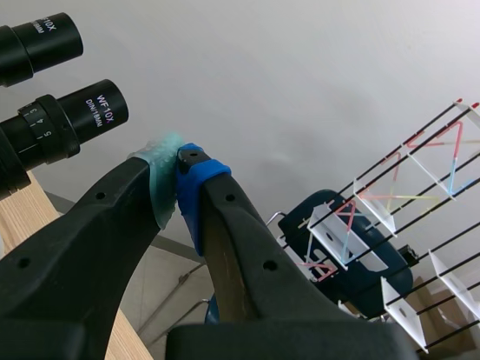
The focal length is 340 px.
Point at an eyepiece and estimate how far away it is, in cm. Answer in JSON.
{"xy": [4, 56], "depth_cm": 18.5}
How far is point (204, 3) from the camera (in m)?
0.945
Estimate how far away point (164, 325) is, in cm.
142.7
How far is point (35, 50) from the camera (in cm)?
19.7
